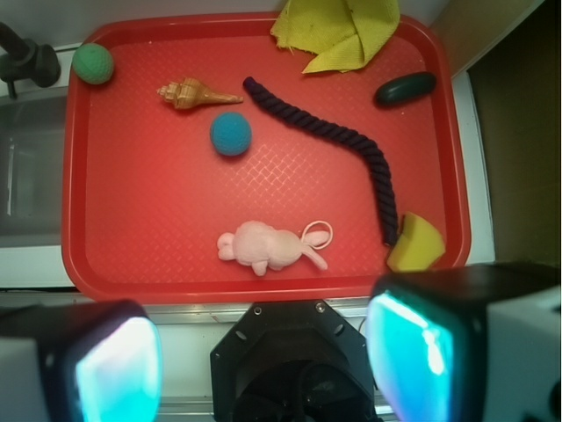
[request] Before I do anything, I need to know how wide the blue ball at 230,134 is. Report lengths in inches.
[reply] 1.6
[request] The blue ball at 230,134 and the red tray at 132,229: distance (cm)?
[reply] 13.8
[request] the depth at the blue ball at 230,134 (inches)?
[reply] 10.9
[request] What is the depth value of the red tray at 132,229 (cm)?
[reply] 29.1
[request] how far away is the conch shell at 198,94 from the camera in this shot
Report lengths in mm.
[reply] 285
